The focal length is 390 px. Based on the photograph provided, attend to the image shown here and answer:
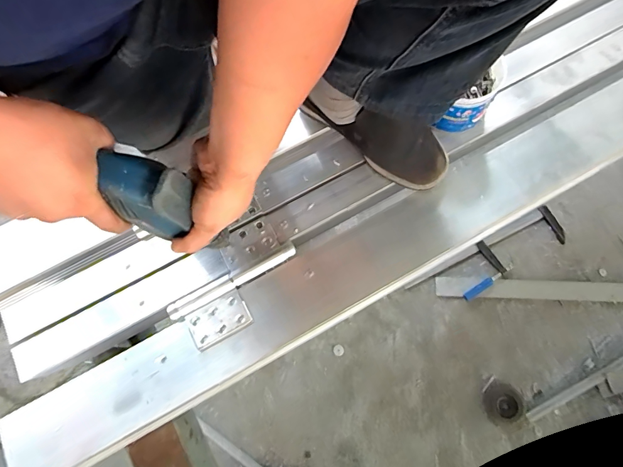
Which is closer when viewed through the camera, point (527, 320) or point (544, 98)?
point (544, 98)

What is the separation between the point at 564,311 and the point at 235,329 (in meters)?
0.936

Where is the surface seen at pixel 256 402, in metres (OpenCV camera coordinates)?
(-0.138, 0.436, 1.029)

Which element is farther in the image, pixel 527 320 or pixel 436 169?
pixel 527 320

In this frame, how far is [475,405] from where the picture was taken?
977 millimetres

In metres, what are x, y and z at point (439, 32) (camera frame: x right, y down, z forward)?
(0.104, -0.162, 0.309)

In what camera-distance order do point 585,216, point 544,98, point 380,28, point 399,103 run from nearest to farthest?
point 380,28
point 399,103
point 544,98
point 585,216

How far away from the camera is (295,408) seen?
101.7cm

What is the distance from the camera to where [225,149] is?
35.3 centimetres

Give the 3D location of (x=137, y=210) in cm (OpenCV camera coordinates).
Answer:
(-15.2, -2.0, 36.2)

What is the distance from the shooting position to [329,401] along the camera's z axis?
1.019 metres

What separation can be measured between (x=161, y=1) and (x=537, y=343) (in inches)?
43.05

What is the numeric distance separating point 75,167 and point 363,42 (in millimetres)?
279

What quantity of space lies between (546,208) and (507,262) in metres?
0.210

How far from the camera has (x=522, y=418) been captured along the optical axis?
3.110ft

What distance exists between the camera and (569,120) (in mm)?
610

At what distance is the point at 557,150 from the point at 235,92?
531 millimetres

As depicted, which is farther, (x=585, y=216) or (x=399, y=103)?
(x=585, y=216)

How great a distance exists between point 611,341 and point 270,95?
115.6cm

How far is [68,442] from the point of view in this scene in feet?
1.710

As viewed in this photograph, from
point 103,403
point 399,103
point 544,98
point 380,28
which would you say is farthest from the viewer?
point 544,98

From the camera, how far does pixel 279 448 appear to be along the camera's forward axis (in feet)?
3.256

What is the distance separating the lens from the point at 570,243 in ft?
3.477
